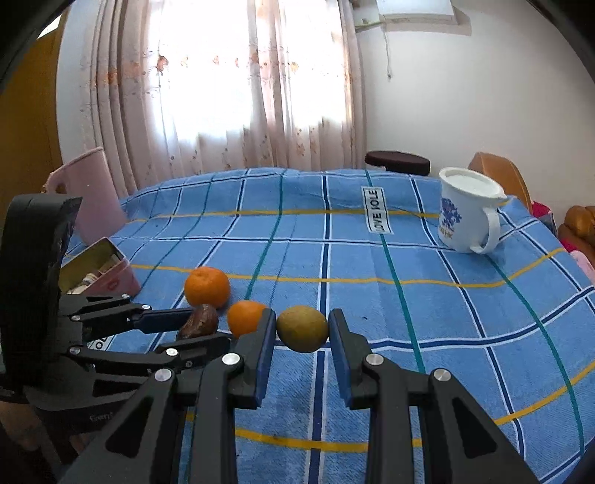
camera depth of the spot at pixel (344, 162) - 2048 mm
the spot at pixel (450, 274) depth - 222 mm
sensor-to-spot at pixel (437, 115) distance - 1603 mm
